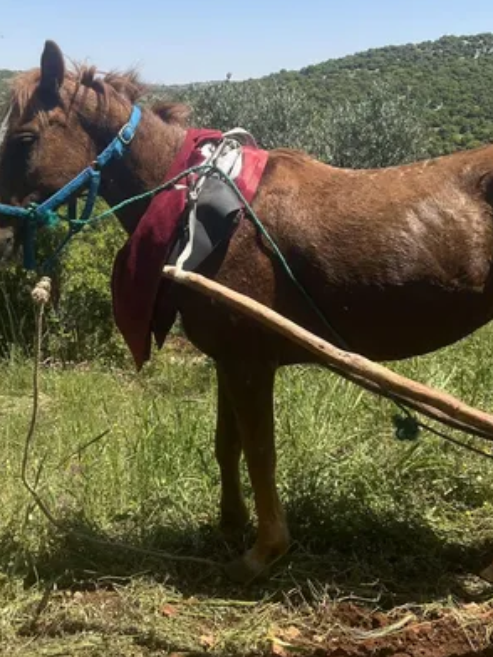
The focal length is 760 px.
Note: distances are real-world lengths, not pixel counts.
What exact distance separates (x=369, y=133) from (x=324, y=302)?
55.0ft

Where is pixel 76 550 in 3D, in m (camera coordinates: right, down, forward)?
(-0.77, 1.00, 3.42)

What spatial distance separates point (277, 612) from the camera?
3.07 m

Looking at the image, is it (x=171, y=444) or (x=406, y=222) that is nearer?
(x=406, y=222)

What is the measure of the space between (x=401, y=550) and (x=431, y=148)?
21.3 meters

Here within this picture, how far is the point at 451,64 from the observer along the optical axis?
1625 inches

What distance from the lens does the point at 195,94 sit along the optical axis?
2168 centimetres

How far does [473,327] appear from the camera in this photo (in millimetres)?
3306

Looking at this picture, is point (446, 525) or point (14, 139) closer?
point (14, 139)

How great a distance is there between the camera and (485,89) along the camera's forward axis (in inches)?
1362

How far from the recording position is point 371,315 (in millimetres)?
3143

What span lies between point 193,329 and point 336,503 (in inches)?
48.0

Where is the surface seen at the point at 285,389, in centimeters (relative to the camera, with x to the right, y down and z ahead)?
(25, 39, 493)

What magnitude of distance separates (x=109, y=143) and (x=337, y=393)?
2.30 metres

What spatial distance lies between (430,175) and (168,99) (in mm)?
1250

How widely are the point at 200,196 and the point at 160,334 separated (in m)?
0.60

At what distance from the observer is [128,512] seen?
380 cm

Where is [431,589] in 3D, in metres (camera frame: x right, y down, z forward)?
(0.76, 1.07, 3.22)

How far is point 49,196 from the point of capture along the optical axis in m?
3.18

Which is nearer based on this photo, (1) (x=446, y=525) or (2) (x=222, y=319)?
(2) (x=222, y=319)

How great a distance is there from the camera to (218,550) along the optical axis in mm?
3558
